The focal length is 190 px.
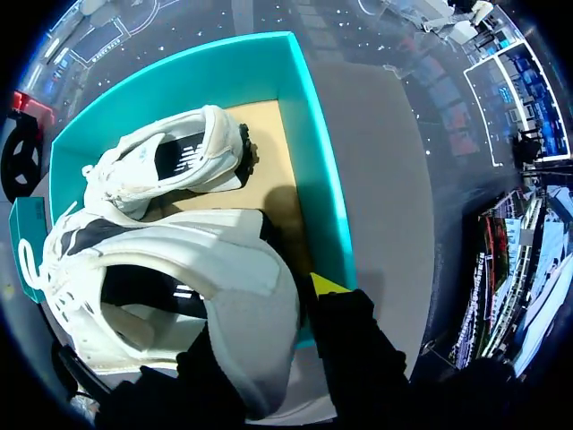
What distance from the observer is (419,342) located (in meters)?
0.335

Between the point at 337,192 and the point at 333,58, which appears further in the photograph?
the point at 333,58

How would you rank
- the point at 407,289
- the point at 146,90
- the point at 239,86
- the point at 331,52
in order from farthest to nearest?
1. the point at 407,289
2. the point at 331,52
3. the point at 239,86
4. the point at 146,90

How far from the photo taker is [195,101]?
0.675 feet

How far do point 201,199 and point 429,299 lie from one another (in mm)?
528

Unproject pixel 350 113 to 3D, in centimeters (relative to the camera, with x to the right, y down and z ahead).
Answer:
(10.3, -16.1, 28.9)

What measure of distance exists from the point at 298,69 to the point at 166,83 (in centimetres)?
14.8

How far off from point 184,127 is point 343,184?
0.238 metres

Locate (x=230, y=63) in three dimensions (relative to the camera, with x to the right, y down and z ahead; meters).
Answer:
(-0.064, -0.152, 0.152)

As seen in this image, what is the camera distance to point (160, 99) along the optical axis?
0.169 metres

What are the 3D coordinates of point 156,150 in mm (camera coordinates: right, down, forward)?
(-179, -74, 199)

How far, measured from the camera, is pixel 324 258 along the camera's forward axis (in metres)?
0.201

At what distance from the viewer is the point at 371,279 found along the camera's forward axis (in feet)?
0.984

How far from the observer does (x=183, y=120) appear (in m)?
0.166

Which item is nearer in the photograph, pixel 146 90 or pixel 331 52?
pixel 146 90

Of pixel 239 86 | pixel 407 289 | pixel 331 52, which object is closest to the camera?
pixel 239 86

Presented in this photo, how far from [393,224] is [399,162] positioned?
115 millimetres

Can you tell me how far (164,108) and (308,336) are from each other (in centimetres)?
31.6

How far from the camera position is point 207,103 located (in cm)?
21.9

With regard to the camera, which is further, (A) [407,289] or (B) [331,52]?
(A) [407,289]

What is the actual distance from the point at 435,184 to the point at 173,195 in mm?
495

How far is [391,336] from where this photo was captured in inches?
12.44

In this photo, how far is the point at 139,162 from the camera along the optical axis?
146 mm
